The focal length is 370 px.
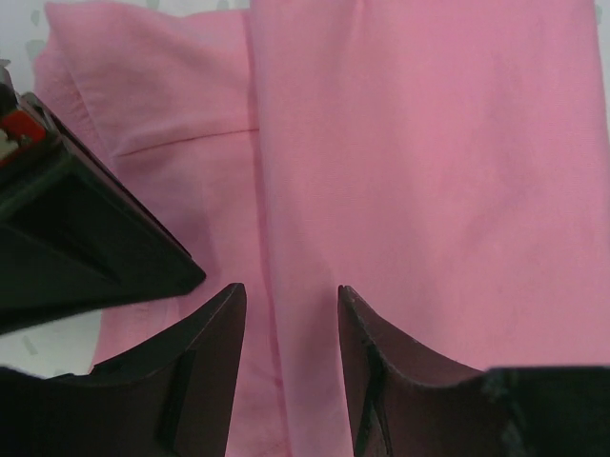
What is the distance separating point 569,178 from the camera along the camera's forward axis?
170mm

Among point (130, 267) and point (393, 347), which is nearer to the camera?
point (393, 347)

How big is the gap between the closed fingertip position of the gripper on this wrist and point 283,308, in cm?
1.9

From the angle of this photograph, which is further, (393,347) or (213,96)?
(213,96)

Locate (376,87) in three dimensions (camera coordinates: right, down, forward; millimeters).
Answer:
(31, -67, 172)

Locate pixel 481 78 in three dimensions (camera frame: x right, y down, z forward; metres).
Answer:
(0.080, -0.072, 0.174)

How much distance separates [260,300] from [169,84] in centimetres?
11.2

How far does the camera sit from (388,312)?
167 mm

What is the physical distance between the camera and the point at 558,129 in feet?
0.561

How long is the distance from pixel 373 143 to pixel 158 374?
136mm

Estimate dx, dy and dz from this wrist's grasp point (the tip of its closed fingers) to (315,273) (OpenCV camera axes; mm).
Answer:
(10, -6, 16)

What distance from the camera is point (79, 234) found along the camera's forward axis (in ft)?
0.372

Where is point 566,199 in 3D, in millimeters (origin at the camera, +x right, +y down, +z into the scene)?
(118, -15, 170)

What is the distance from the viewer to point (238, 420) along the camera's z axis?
172mm

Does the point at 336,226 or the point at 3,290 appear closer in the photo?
the point at 3,290

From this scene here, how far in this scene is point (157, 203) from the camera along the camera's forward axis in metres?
0.178

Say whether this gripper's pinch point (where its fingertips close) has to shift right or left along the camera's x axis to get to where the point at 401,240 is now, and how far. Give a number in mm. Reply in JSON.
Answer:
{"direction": "right", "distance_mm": 49}

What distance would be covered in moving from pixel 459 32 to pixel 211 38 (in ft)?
0.389

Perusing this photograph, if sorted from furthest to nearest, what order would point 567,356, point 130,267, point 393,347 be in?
point 567,356
point 130,267
point 393,347

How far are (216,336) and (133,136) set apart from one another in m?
0.119

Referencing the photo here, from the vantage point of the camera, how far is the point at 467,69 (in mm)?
174

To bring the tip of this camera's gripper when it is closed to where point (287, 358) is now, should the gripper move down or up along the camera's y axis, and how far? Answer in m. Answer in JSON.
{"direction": "down", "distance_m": 0.032}

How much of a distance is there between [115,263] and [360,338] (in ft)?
0.289

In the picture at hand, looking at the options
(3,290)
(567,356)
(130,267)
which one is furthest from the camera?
(567,356)

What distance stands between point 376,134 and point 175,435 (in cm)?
14.3

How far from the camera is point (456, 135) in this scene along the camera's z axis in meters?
0.173

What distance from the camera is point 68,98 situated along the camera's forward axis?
0.173 m
